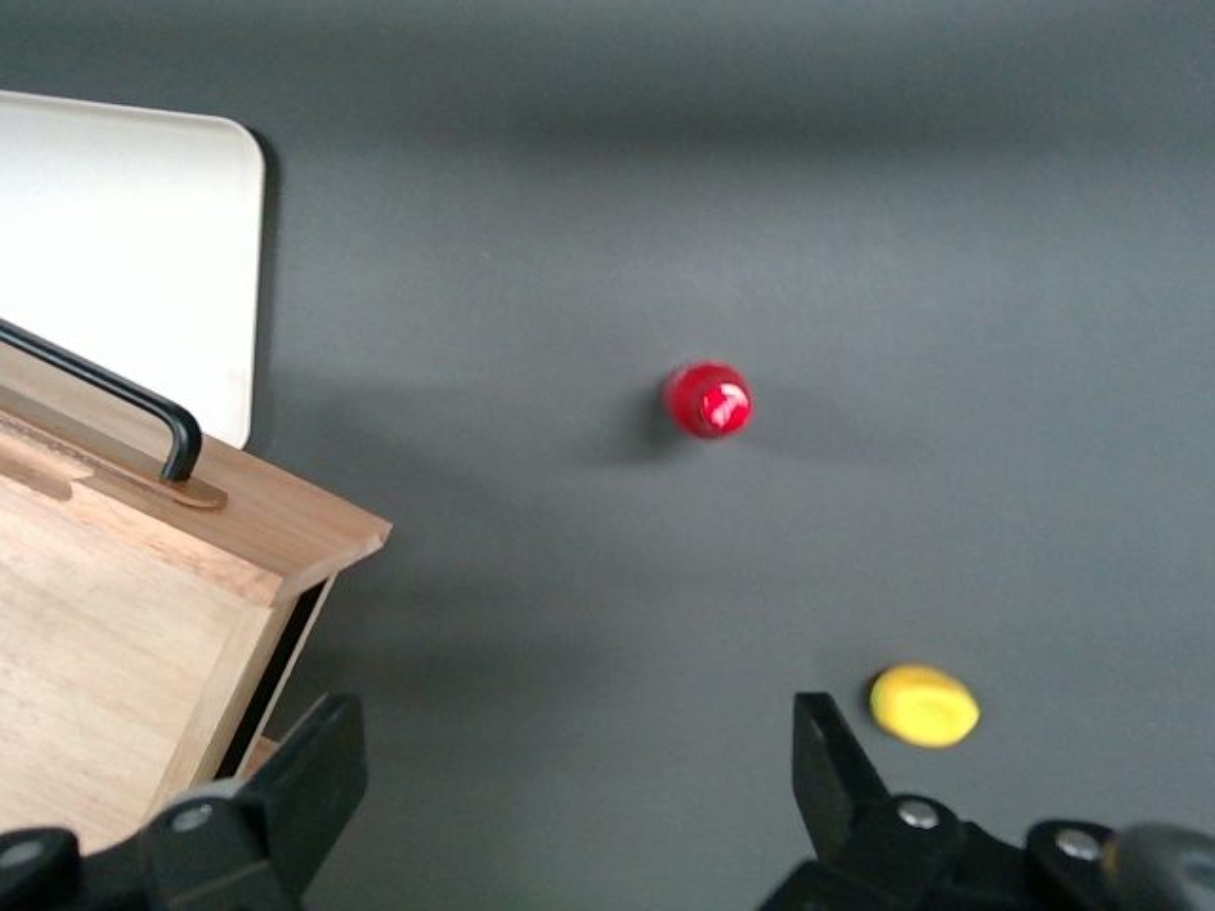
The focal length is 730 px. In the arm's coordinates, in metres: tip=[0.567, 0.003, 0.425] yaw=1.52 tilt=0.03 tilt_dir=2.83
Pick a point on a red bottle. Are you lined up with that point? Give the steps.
Red bottle: pixel (707, 399)
Where the gripper would land: (603, 465)
Offset right in the picture ≈ 0.063 m
Offset up in the picture ≈ 0.057 m
Picture right, in the arm's axes = (cos(yaw), sin(yaw)) = (cos(1.52), sin(1.52)) = (0.051, 0.999)
Picture up, in the arm's axes = (-sin(yaw), cos(yaw)) = (-0.999, 0.051)
Move = offset right · picture right + offset up · picture up = 0.063 · (0.051, 0.999) + 0.057 · (-0.999, 0.051) = (-0.054, 0.066) m
Goal = tip + move = (0.567, 0.003) + (-0.054, 0.066) = (0.513, 0.069) m
Distance to move = √((-0.054)² + 0.066²) = 0.085 m
Lined up (within 0.02 m)? 0.085 ≥ 0.02, so no
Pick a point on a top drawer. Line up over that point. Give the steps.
Top drawer: pixel (112, 627)
Where the gripper would land: (603, 465)
Offset right in the picture ≈ -0.259 m
Offset up in the picture ≈ -0.054 m
Picture right, in the arm's axes = (cos(yaw), sin(yaw)) = (cos(1.52), sin(1.52)) = (0.051, 0.999)
Picture up, in the arm's axes = (-sin(yaw), cos(yaw)) = (-0.999, 0.051)
Move = offset right · picture right + offset up · picture up = -0.259 · (0.051, 0.999) + (-0.054) · (-0.999, 0.051) = (0.041, -0.261) m
Goal = tip + move = (0.567, 0.003) + (0.041, -0.261) = (0.608, -0.258) m
Distance to move = √(0.041² + (-0.261)²) = 0.264 m
Lined up to begin with (within 0.02 m)? 0.264 ≥ 0.02, so no
